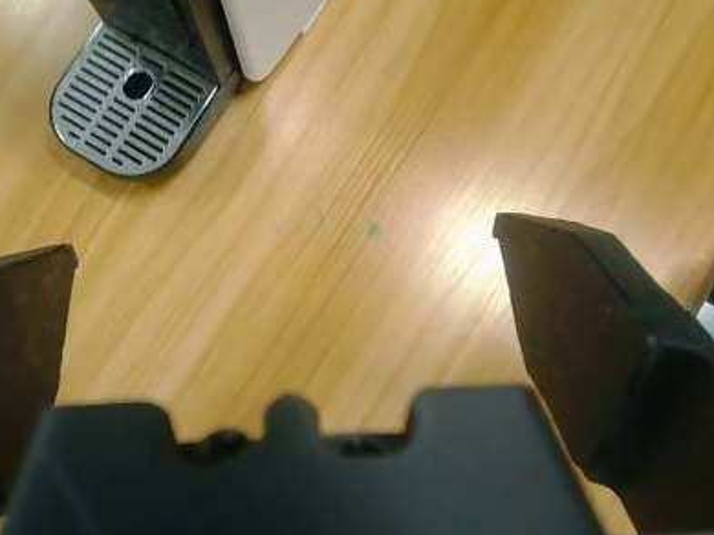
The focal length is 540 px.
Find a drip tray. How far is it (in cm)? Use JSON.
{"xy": [132, 107], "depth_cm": 30.9}
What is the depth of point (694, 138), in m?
0.309
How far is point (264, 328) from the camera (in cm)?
31.0
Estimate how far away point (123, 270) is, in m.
0.322
